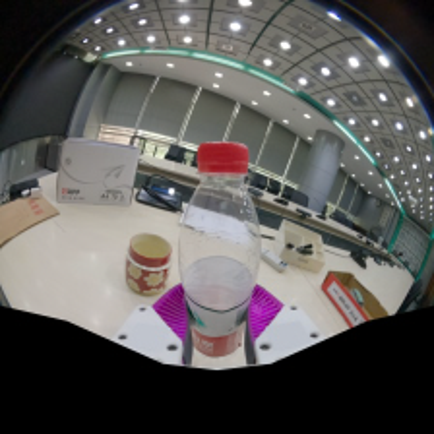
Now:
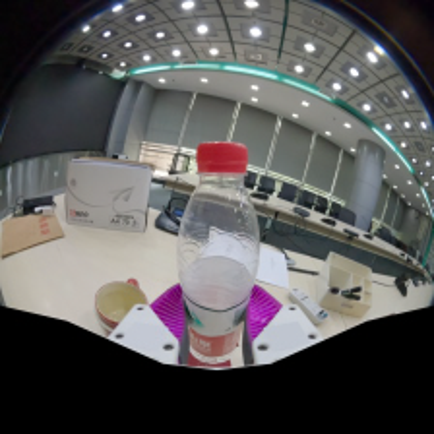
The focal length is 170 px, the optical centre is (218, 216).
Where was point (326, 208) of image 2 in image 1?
[278, 190]
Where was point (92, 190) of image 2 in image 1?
[85, 168]
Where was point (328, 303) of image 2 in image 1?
[286, 257]
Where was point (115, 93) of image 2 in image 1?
[83, 77]
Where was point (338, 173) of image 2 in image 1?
[292, 158]
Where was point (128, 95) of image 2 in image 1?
[95, 79]
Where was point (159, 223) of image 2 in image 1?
[139, 198]
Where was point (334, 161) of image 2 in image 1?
[289, 148]
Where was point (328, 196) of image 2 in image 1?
[281, 179]
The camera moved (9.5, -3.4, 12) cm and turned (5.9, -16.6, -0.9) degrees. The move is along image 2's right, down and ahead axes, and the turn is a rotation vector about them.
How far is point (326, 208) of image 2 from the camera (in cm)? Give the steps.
In image 1: (278, 190)
Lens distortion: too large to triangulate
Estimated depth ≈ 485.0 cm
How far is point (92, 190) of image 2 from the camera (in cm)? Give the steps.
In image 1: (85, 168)
Lens distortion: too large to triangulate
Estimated depth ≈ 41.5 cm
